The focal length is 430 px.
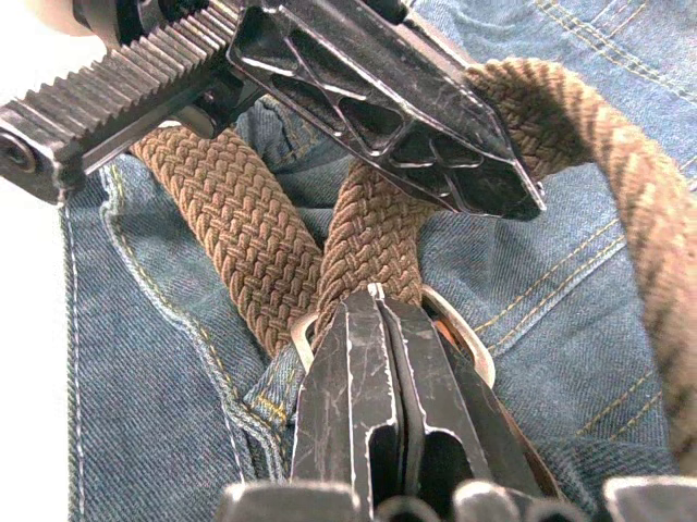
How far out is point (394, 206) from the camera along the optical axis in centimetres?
11.3

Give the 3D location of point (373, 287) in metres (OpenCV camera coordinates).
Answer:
(0.006, 0.007, 0.104)

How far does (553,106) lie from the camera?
7.8cm

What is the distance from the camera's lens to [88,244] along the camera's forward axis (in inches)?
5.51

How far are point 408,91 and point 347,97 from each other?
0.011 m

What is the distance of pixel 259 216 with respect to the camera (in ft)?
0.413

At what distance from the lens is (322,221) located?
0.141 m

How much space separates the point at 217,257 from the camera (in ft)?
0.402

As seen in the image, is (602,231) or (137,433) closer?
(137,433)

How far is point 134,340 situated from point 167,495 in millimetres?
43

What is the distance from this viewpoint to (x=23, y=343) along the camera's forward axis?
12.2 cm

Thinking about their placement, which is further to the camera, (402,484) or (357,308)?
(357,308)

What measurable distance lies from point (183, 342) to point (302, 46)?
0.085 m

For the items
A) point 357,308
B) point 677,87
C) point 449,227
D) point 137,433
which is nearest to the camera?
point 357,308

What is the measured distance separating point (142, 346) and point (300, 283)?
4.8cm

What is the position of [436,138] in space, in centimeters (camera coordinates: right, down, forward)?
(1.7, -2.3, 8.1)

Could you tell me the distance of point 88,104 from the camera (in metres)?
0.066

